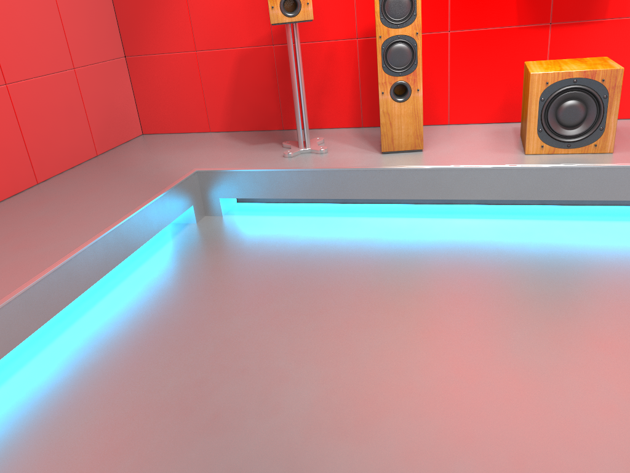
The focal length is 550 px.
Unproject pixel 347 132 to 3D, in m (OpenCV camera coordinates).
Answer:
(0.19, -0.61, 3.18)

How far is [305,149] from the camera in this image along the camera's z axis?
2839 millimetres

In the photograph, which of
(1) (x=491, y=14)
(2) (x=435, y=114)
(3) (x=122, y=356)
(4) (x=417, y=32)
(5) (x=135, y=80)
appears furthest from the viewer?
(5) (x=135, y=80)

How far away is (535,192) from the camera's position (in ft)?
7.72

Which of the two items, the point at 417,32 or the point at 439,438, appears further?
the point at 417,32

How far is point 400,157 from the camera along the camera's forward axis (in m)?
2.61

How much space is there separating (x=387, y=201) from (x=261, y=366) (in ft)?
4.46

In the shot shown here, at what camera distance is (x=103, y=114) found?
3.27 m

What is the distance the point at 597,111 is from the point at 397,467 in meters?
1.82

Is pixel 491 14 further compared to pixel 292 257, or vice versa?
pixel 491 14

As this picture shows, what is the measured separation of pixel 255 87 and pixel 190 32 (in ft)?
1.65

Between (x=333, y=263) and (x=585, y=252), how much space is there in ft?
3.21

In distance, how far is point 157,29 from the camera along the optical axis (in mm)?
3331

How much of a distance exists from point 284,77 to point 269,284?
1.60 meters

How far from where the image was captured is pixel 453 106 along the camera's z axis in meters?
3.06

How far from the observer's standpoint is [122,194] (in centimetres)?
251

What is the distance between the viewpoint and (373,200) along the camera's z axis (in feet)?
9.14

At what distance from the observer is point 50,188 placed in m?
2.71

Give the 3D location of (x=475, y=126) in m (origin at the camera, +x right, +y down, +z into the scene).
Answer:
(0.89, -0.61, 3.02)

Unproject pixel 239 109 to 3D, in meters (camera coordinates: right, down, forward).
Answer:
(-0.47, -0.79, 3.41)

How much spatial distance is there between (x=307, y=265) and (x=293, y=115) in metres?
1.40

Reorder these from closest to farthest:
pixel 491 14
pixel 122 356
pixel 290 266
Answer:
pixel 122 356 → pixel 290 266 → pixel 491 14

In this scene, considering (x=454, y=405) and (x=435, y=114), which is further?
(x=435, y=114)
